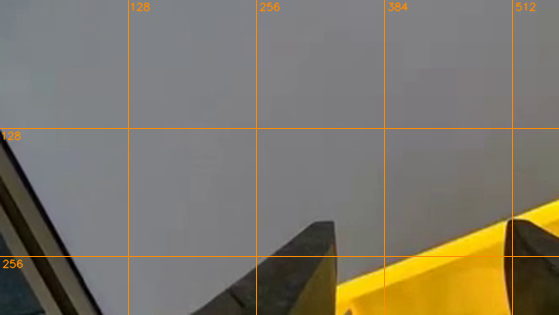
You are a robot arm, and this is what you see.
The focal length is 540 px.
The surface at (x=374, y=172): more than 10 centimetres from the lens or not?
Yes.
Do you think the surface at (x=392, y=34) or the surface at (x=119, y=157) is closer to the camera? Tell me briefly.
The surface at (x=392, y=34), I think.
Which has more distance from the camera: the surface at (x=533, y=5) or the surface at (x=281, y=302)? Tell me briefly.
The surface at (x=533, y=5) is further.
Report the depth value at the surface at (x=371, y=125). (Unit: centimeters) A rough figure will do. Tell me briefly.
About 20 centimetres.
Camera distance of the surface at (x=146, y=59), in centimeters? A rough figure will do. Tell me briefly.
Maybe 22 centimetres.
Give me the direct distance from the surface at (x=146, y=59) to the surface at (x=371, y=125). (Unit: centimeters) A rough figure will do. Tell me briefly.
About 9 centimetres.
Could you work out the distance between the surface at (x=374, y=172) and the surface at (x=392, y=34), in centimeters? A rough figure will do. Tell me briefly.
Around 5 centimetres, point to point.
